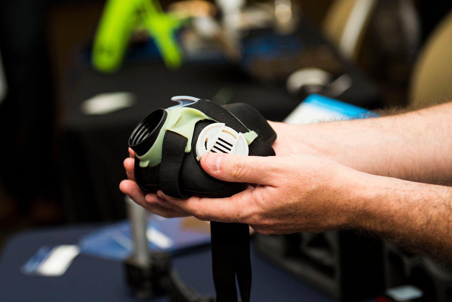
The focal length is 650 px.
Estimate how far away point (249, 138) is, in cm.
63.2
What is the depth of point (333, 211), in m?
0.61
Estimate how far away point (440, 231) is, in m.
0.60
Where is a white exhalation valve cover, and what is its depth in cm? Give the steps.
Pixel: (220, 141)
Opposite edges: (197, 139), (247, 143)
Span in pixels = sqrt((247 - 197)^2 + (143 - 139)^2) = 50 px
True span ≈ 4.7 cm
Depth = focal length * true span / span in pixels = 650 * 4.7 / 50 = 61.1 cm
